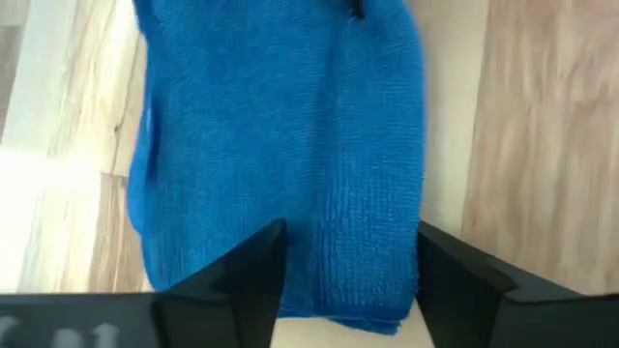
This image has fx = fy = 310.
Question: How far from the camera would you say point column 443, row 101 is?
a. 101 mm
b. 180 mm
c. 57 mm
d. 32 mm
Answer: a.

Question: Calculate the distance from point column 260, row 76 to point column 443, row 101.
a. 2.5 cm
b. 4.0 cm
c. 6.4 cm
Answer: c.

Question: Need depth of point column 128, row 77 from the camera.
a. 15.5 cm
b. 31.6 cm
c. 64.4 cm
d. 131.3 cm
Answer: a.

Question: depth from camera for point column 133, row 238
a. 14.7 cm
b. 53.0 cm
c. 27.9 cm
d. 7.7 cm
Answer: a.

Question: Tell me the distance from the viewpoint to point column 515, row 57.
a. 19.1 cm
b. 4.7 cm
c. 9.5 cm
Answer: c.

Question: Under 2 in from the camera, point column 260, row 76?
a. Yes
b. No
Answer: b.

